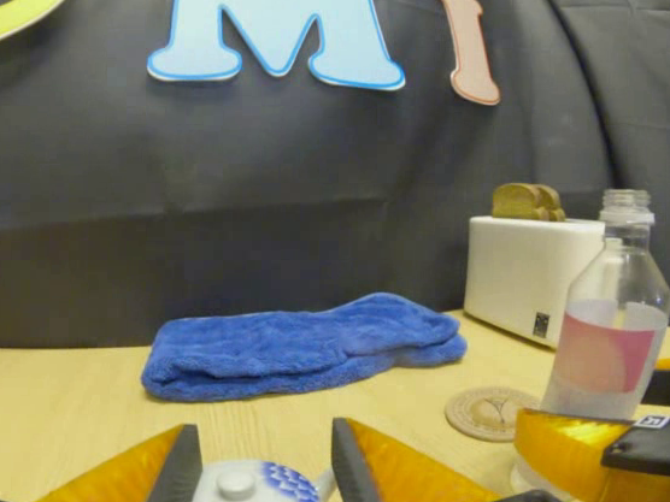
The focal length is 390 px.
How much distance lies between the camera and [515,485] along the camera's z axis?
17.2cm

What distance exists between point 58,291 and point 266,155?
0.33m

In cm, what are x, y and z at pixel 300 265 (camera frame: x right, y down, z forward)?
(-4.4, 2.1, 49.6)

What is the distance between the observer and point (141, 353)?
40.7 centimetres

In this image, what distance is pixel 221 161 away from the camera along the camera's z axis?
0.44 m

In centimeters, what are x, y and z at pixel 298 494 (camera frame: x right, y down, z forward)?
(-0.9, 10.2, 11.6)

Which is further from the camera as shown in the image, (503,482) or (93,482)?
(503,482)

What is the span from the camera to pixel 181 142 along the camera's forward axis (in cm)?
42.1

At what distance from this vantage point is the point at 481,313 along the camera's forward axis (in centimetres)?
53.8

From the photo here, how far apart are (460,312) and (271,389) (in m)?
0.38

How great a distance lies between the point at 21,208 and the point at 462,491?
501 mm

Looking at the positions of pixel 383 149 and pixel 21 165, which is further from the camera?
pixel 383 149

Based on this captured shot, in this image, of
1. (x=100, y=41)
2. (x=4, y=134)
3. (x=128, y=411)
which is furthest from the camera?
(x=100, y=41)

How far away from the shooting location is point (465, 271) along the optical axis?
61.4 cm

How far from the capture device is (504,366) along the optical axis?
37.9cm

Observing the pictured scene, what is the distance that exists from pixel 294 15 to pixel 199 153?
281 millimetres

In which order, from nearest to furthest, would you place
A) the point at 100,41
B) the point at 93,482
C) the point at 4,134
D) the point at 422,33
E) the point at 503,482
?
the point at 93,482
the point at 503,482
the point at 4,134
the point at 100,41
the point at 422,33

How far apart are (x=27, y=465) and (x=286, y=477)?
0.666 feet

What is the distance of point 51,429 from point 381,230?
1.559ft

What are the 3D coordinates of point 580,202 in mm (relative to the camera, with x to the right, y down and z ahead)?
(494, -110, 651)

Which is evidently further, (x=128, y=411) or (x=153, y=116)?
(x=153, y=116)

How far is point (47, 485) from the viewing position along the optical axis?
147mm

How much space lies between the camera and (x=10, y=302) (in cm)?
34.9
